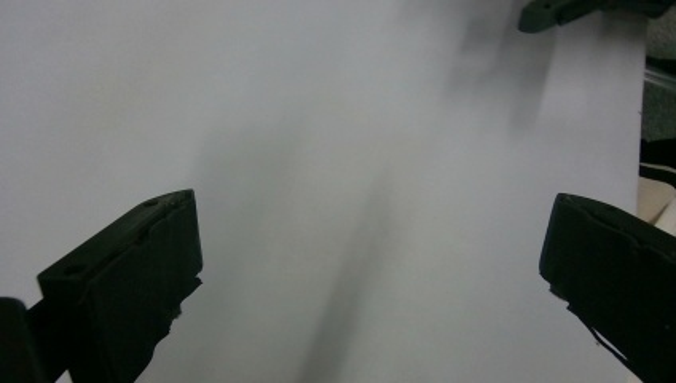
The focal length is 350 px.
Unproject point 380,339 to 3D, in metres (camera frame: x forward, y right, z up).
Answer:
(0.191, 0.023, -0.081)

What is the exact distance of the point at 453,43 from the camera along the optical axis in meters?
0.269

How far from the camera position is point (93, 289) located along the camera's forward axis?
0.184ft

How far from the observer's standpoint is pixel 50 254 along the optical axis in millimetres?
199

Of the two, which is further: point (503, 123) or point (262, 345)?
point (503, 123)

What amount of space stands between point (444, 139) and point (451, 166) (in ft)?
0.068

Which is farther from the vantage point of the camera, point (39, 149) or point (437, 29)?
point (437, 29)

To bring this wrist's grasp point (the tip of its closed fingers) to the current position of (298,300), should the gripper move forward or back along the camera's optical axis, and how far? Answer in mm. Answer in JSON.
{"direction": "forward", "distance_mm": 83}

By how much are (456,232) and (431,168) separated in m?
0.045

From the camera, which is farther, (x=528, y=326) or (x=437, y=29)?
(x=437, y=29)

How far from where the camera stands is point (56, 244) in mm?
201

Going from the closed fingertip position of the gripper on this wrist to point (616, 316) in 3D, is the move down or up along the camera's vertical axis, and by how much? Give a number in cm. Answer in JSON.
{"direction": "down", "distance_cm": 1.8}

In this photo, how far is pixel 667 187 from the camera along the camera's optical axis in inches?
11.16

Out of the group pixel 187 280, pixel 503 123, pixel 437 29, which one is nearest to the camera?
pixel 187 280

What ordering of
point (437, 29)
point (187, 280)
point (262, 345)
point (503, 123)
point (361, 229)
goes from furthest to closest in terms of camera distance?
point (437, 29), point (503, 123), point (361, 229), point (262, 345), point (187, 280)

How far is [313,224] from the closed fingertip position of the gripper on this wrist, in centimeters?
10.3

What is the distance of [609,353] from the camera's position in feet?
0.632

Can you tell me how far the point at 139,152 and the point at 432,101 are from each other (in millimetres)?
203

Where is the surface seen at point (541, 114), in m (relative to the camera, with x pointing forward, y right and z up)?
(0.248, 0.146, 0.056)

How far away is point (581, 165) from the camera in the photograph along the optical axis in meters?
0.234

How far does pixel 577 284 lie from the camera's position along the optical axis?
0.254ft

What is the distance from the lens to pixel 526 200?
22.4 centimetres

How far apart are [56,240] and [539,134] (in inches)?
12.48

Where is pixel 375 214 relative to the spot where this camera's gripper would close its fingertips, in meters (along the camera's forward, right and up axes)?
(0.103, 0.014, -0.007)

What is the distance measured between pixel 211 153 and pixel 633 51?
331mm

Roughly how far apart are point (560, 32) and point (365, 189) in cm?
21.1

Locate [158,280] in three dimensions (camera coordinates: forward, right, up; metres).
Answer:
(0.072, -0.038, -0.019)
